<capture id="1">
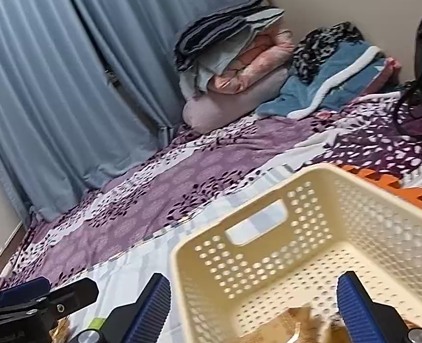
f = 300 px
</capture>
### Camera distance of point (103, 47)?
About 1.43 metres.

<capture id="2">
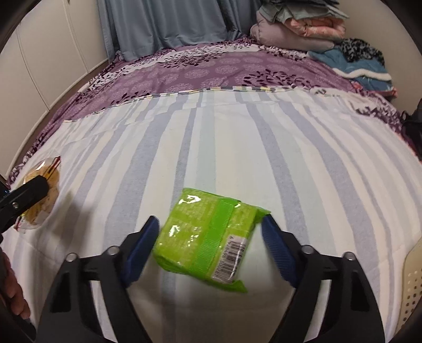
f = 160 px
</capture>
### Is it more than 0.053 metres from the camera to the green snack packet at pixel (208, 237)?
Yep.

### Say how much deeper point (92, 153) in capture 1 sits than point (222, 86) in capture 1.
About 0.29 metres.

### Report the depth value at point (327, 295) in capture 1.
About 0.27 metres.

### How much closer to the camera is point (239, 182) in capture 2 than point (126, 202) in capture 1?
1.05 metres.

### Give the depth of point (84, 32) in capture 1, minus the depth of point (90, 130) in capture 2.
1.01 metres.

